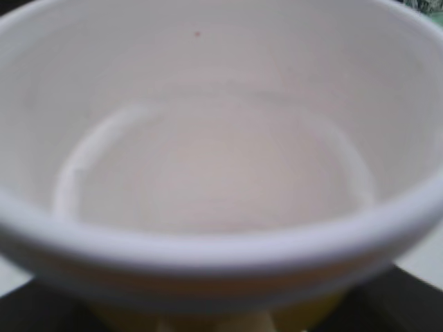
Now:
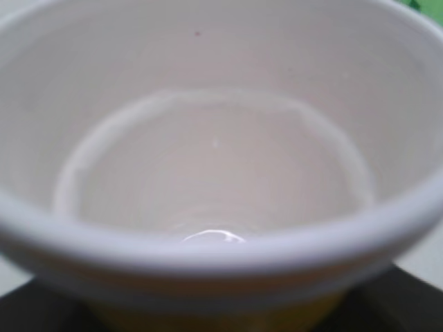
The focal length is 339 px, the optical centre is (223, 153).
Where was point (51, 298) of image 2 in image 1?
on the gripper
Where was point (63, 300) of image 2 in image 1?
on the gripper
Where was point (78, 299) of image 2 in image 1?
on the gripper
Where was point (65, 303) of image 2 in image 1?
on the gripper
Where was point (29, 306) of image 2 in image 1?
on the gripper
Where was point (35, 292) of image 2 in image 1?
on the gripper
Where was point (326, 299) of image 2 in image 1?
on the gripper
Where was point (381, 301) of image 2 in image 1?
on the gripper
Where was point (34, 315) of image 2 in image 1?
on the gripper
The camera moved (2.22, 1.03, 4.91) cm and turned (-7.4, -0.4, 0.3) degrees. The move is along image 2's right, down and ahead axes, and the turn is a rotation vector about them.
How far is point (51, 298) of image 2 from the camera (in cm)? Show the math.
Match in image 1: it moves with the camera, so can't triangulate
Depth ≈ 6.4 cm
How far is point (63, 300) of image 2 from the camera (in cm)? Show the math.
Match in image 1: it moves with the camera, so can't triangulate
Depth ≈ 6.3 cm
